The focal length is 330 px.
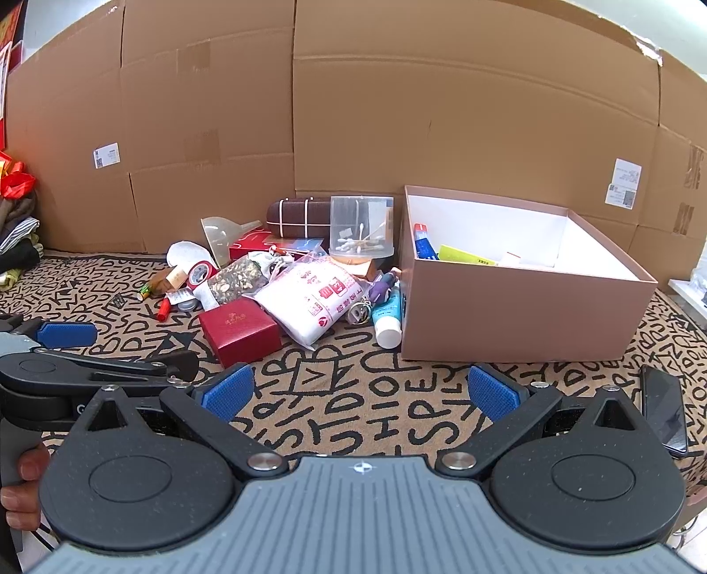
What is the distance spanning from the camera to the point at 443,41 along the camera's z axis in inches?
15.01

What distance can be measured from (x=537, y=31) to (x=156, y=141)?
0.674 m

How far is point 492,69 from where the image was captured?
0.396 metres

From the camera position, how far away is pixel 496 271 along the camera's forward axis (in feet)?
0.922

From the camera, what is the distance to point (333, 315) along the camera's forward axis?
0.370 meters

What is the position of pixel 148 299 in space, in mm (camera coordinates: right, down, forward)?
(-336, 20, 438)

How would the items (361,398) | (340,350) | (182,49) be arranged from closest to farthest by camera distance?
(361,398), (340,350), (182,49)

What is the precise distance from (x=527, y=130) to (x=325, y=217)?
1.166ft

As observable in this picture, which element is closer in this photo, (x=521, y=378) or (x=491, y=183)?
(x=521, y=378)

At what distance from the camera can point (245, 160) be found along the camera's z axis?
1.629 feet

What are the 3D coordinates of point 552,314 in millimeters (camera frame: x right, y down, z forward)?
(193, 29, 300)

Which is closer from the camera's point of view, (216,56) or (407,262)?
(407,262)

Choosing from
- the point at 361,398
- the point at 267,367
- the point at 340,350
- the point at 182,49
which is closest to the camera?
the point at 361,398

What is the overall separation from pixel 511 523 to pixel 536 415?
37mm

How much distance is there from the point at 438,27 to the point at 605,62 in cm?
30.5

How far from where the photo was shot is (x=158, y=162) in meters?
0.488

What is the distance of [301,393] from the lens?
29.8 centimetres

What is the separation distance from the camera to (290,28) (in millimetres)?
384

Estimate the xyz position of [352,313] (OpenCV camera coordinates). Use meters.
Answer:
(-0.014, 0.032, 0.396)

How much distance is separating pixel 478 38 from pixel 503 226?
0.317 m

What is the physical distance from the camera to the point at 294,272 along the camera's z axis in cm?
38.3

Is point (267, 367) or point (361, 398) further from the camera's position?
point (267, 367)

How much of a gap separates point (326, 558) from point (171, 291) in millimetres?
476
